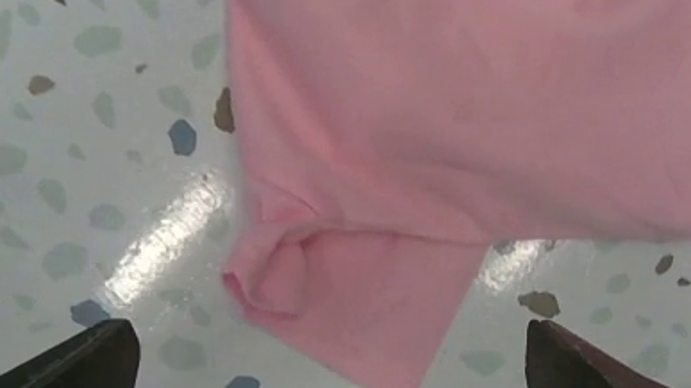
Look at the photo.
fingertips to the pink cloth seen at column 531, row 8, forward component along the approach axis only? The forward distance from the fingertips along the tool axis to the pink cloth seen at column 531, row 8 is 0.191 meters.
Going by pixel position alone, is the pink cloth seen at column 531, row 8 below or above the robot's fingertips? The pink cloth seen at column 531, row 8 appears above the robot's fingertips in the shot.
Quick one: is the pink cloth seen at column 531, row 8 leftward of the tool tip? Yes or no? No.
